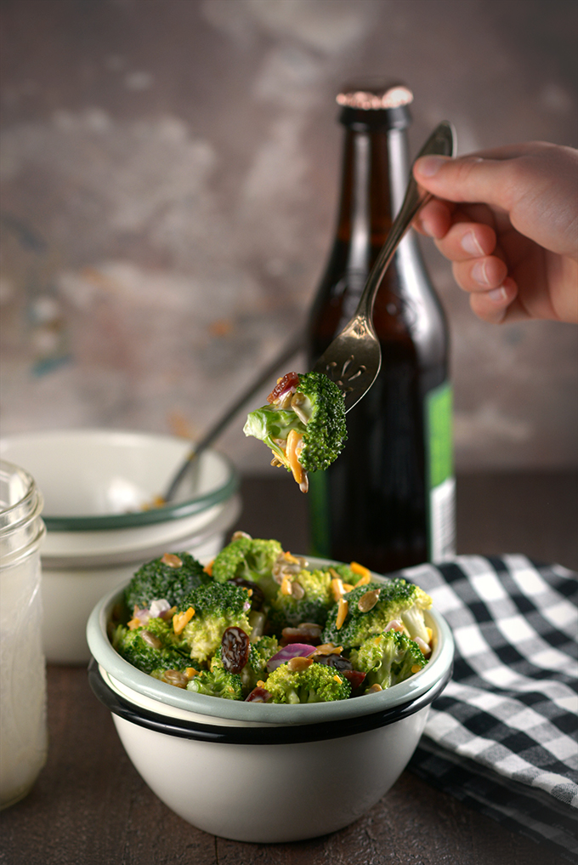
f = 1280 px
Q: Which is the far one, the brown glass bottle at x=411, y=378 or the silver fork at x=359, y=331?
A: the brown glass bottle
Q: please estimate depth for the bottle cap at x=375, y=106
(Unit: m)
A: 0.564 m
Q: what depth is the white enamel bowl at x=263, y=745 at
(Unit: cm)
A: 40.1 cm
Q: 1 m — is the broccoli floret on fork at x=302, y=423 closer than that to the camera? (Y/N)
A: Y
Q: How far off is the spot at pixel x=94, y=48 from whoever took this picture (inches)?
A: 28.8 in
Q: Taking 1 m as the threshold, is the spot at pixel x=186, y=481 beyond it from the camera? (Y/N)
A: N
